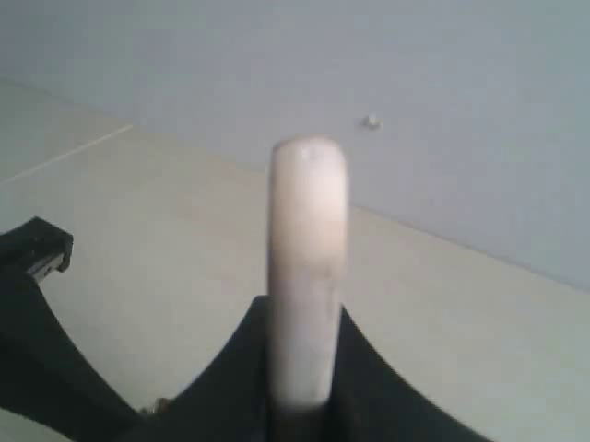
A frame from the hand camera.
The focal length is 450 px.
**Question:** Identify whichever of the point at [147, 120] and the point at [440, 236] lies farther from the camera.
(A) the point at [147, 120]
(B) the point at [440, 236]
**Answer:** A

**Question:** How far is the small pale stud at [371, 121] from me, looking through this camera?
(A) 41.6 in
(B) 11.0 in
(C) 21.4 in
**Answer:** C

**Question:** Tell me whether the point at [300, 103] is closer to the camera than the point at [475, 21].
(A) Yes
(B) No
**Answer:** B

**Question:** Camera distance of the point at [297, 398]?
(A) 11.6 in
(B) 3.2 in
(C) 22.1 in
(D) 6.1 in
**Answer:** B

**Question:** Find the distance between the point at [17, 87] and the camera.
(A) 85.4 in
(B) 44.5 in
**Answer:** B

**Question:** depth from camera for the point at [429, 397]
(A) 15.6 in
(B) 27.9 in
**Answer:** A

